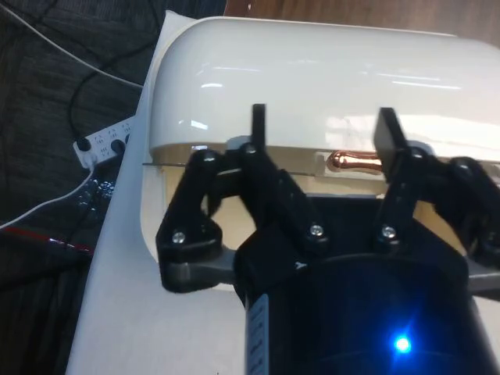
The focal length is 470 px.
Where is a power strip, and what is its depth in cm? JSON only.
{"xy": [101, 140], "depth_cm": 138.3}
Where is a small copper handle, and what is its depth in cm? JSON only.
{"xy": [342, 160], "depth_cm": 33.5}
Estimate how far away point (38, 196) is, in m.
1.412
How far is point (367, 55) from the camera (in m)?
0.376
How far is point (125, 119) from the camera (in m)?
1.418
